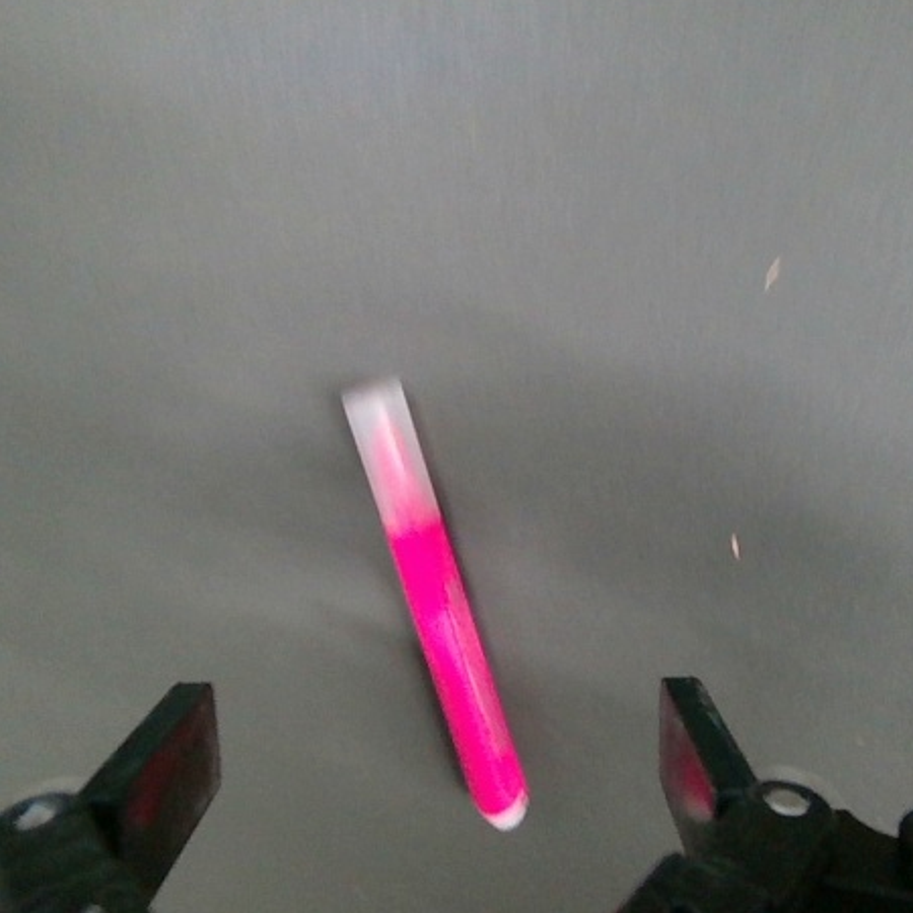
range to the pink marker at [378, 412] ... 20.0 centimetres
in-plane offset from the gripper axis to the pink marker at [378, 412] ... Left 1.8 centimetres and up 6.5 centimetres
